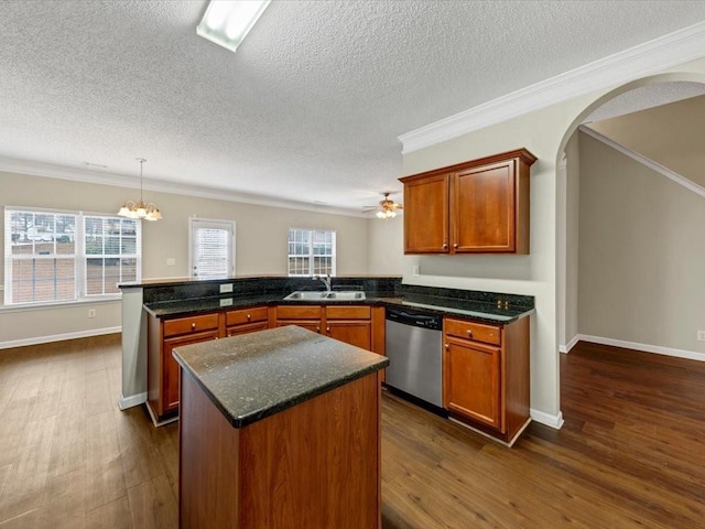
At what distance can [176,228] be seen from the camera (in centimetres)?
569

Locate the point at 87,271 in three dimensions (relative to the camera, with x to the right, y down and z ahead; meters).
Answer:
(-4.41, 0.12, 4.91)

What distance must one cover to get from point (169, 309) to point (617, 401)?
4101mm

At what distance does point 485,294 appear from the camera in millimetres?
2715

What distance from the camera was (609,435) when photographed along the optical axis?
7.23 ft

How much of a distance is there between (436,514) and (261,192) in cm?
607

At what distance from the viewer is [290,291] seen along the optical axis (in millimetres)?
3734

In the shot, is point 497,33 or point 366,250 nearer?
point 497,33

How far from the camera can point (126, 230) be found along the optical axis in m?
5.23

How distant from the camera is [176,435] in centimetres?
230

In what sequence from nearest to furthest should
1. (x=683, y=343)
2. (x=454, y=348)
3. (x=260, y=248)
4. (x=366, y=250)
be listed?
(x=454, y=348) < (x=683, y=343) < (x=260, y=248) < (x=366, y=250)

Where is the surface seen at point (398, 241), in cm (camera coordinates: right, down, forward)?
(129, -64, 834)

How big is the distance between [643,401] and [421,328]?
7.13 feet

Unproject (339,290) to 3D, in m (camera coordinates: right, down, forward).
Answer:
(-0.16, 0.33, 3.73)

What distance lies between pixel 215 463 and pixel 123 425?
204 centimetres

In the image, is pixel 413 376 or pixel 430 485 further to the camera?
pixel 413 376

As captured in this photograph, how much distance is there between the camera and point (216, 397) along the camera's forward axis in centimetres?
98

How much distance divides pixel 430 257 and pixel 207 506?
8.78 ft

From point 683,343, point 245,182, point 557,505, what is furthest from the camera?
point 245,182

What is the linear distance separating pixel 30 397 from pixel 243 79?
355 cm

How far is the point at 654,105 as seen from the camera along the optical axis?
2691 mm

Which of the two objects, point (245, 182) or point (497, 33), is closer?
point (497, 33)

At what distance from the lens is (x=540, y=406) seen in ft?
7.93
